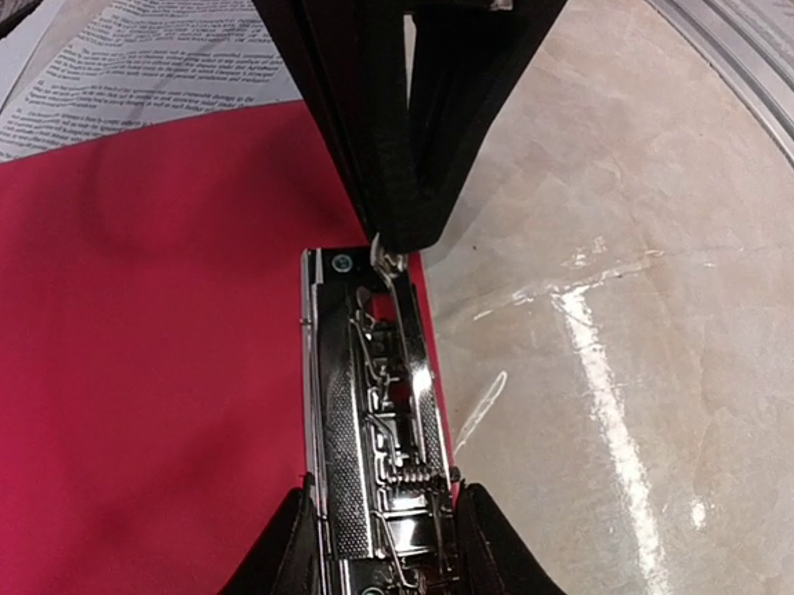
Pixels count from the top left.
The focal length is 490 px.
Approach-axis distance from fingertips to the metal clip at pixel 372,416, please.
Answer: 0.02 m.
